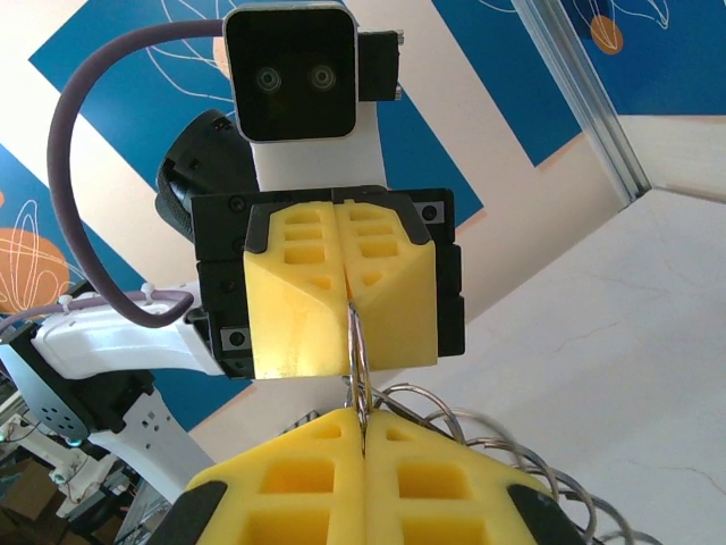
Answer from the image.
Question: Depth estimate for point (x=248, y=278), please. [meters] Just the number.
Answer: 0.111

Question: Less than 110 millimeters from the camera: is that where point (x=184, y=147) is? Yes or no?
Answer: no

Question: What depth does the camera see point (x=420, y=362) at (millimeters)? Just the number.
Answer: 109

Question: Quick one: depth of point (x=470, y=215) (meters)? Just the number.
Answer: 0.783

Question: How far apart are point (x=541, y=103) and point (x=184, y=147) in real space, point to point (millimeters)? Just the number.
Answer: 673

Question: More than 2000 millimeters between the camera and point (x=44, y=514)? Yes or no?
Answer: yes

